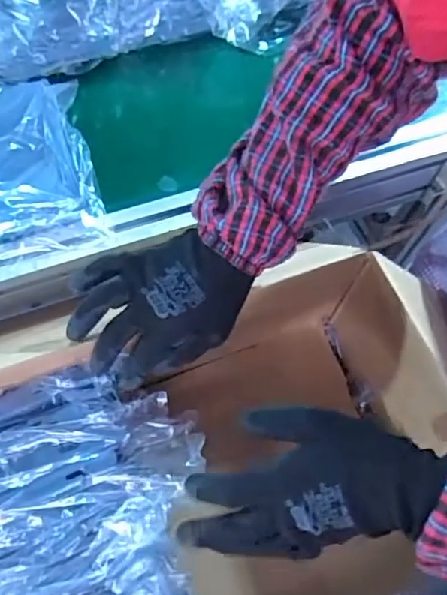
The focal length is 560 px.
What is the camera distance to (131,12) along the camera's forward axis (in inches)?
25.00

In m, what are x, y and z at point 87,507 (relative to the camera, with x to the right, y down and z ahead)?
(-0.103, 0.159, 0.402)

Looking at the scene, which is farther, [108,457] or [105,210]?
[105,210]

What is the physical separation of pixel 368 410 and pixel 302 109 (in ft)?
1.033

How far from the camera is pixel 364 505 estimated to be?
352 millimetres

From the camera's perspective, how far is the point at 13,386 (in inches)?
17.40

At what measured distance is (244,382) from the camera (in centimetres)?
59.5

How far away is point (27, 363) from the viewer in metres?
0.431

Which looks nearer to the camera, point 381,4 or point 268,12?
point 381,4

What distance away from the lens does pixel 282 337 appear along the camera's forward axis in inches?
24.33

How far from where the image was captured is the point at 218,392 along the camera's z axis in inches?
22.96

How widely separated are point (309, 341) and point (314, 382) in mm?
45

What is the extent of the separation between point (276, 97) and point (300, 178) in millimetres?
58

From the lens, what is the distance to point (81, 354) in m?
0.444

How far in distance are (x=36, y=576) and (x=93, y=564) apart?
0.136ft

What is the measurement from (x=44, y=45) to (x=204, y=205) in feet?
1.154

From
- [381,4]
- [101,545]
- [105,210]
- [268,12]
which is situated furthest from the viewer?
[268,12]

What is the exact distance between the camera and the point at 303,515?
14.06 inches

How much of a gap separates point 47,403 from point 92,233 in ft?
0.542

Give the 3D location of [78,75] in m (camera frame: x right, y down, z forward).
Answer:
(-0.174, -0.261, 0.648)

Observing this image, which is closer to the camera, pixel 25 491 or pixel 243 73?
pixel 25 491

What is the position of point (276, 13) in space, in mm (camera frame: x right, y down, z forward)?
(57, -341, 708)

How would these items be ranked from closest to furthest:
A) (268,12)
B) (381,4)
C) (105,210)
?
(381,4) → (105,210) → (268,12)
